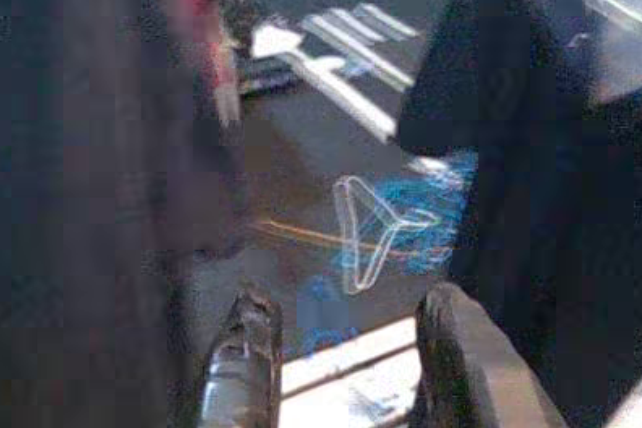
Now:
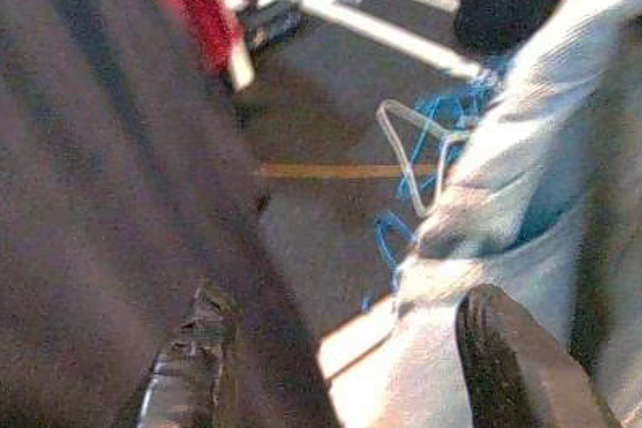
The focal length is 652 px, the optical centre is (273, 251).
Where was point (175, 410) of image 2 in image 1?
on the gripper
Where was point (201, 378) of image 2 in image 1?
on the gripper
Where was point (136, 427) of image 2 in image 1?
on the gripper
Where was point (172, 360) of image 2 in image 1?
on the gripper
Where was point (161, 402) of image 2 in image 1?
on the gripper
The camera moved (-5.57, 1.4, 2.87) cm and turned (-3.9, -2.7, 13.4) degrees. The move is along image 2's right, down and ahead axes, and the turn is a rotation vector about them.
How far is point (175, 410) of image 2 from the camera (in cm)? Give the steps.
Match in image 1: it moves with the camera, so can't triangulate
Depth ~ 7.6 cm
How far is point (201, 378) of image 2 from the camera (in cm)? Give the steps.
Match in image 1: it moves with the camera, so can't triangulate
Depth ~ 8.2 cm
